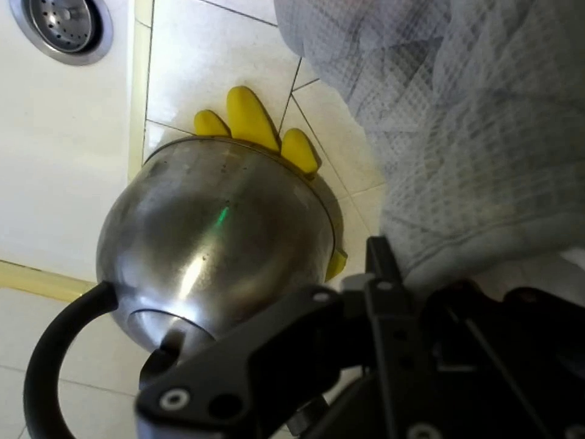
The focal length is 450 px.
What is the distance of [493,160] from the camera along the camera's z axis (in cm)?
13.3

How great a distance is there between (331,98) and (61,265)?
15.72 inches

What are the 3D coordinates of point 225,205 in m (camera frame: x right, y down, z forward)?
(-0.046, -0.010, 0.312)

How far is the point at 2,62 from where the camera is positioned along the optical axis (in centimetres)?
38.3

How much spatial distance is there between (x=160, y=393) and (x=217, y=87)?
11.50 inches

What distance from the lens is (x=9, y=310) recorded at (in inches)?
20.99

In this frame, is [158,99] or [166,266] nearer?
[166,266]

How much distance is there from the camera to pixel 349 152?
0.363 meters

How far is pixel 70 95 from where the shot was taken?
39.2 centimetres

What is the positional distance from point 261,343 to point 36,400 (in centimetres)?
23.5

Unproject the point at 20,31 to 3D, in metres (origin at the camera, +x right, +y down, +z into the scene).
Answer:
(-0.215, -0.149, 0.363)

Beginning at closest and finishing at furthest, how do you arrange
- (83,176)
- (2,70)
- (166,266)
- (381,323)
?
(381,323), (166,266), (2,70), (83,176)

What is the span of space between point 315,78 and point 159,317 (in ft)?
0.664

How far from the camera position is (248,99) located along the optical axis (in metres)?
0.338

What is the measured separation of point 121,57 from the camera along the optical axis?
1.152 ft

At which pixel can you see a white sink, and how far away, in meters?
(8, 158), 0.450 meters

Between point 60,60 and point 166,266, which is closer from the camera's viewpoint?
point 166,266

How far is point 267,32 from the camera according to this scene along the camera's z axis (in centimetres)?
31.1
